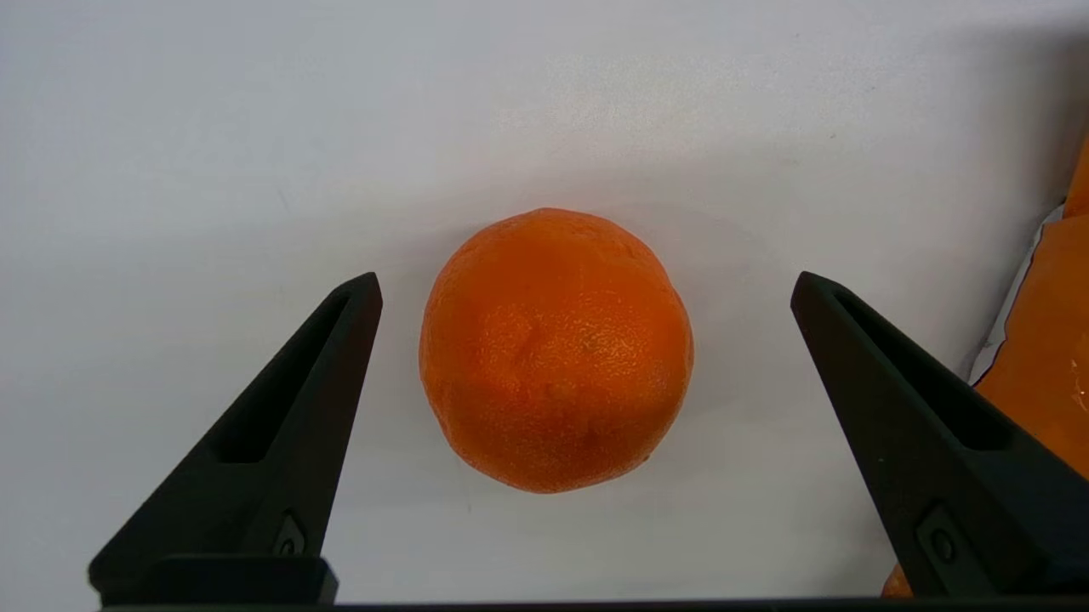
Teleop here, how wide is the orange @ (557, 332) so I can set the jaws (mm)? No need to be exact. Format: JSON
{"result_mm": 65}
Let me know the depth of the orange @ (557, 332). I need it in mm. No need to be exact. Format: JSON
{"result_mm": 118}
